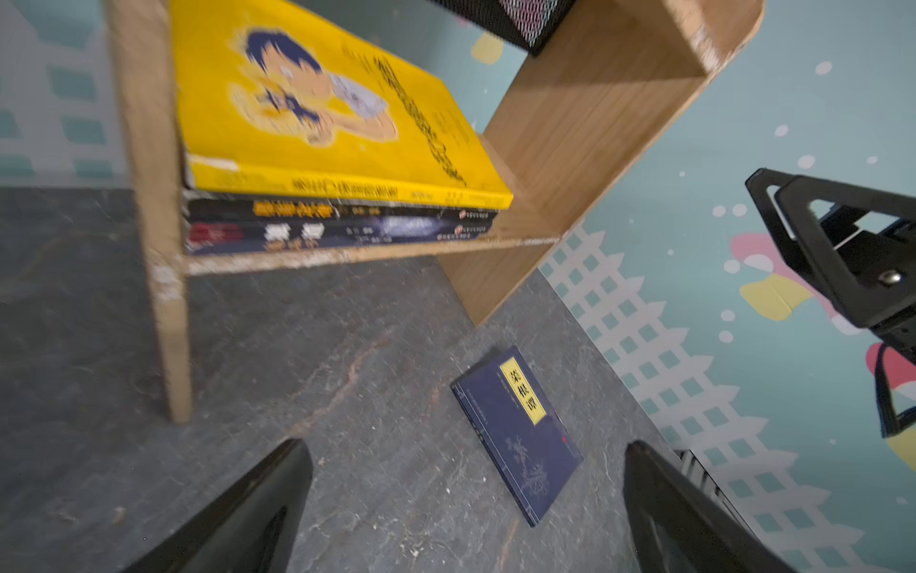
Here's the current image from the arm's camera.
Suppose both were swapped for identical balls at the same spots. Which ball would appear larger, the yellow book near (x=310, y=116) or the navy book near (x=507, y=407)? the yellow book
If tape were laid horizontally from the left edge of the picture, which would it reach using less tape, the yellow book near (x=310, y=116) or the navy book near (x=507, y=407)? the yellow book
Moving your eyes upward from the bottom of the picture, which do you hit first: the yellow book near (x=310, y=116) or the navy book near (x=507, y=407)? the navy book
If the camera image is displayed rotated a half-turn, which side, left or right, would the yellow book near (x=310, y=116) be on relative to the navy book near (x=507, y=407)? right
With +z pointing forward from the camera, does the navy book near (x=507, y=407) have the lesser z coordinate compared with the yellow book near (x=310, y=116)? no
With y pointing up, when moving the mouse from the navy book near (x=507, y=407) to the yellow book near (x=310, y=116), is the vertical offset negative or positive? positive
